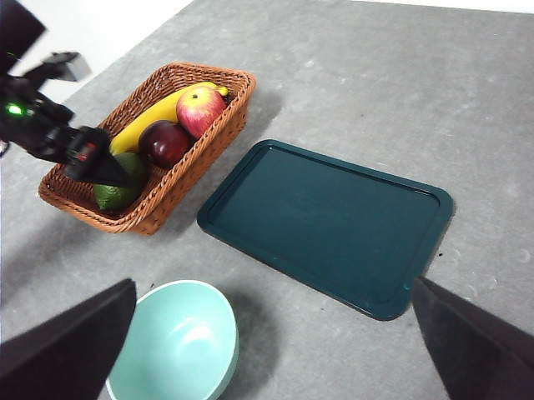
<question>A pointer held at the avocado at (118, 194) should indicate the red apple at (201, 111). Which way in the image does it aim horizontally, right or left?</question>
<answer>right</answer>
<question>Mirror this picture across its horizontal midline: is the avocado at (118, 194) now left or right of centre?</question>
<answer>left</answer>
